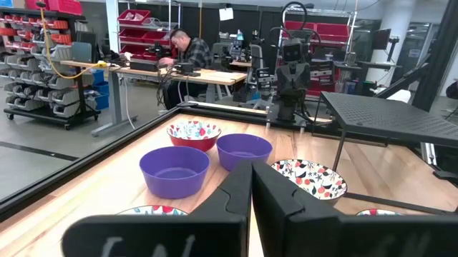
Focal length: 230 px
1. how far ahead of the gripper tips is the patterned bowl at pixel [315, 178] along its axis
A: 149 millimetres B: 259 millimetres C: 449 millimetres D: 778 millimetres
B
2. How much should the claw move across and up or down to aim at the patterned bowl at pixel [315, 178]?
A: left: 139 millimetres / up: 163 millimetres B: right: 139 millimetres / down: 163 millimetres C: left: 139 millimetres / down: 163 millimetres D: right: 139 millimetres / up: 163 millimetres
B
